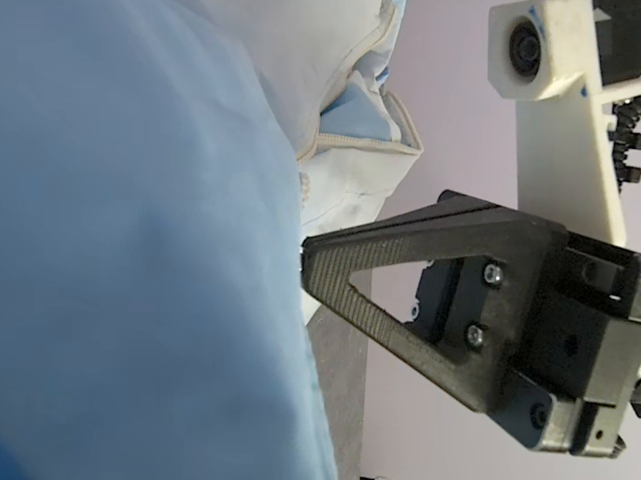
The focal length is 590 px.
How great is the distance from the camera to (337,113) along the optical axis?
433 millimetres

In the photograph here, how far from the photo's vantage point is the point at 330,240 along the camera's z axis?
182 millimetres

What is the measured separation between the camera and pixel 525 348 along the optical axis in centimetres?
19.5

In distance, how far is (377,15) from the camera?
0.495 m

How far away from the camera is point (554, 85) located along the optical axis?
0.194 m

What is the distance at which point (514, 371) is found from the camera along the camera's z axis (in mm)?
192

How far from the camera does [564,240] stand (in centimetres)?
18.8

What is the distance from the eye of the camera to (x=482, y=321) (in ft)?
0.627

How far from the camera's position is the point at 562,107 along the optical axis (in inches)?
8.00
